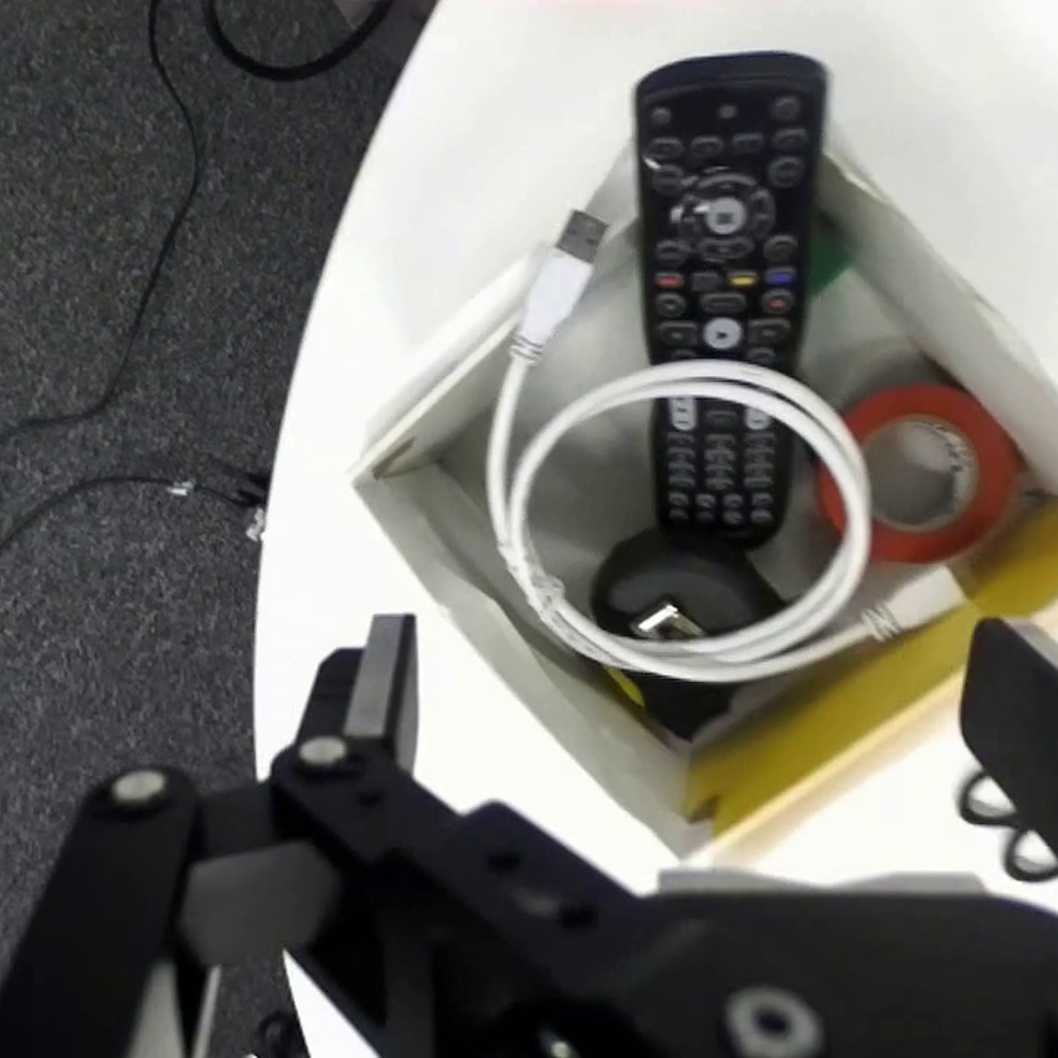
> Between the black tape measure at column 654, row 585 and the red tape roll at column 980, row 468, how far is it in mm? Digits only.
125
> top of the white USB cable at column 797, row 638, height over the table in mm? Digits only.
105
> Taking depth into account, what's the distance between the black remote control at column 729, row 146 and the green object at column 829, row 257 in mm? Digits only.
107
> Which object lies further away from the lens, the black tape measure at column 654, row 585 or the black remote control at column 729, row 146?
black tape measure
